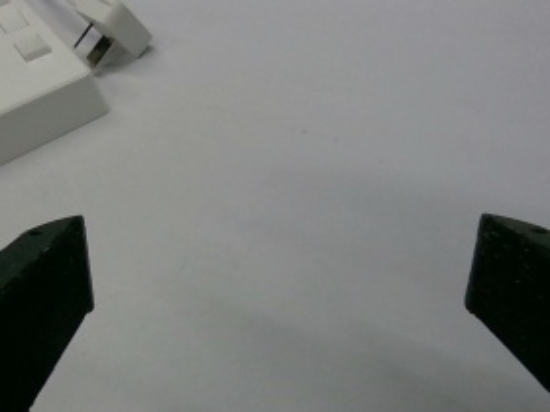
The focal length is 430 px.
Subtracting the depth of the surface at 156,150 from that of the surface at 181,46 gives 2.4 in.
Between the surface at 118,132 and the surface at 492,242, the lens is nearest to the surface at 492,242.
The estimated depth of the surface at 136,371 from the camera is 5.0 in.
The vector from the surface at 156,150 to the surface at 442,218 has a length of 4.9 in.
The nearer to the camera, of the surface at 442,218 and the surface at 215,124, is the surface at 442,218.
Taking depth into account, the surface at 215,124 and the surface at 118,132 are 1.9 in apart.
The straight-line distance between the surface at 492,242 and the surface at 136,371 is 4.1 in.
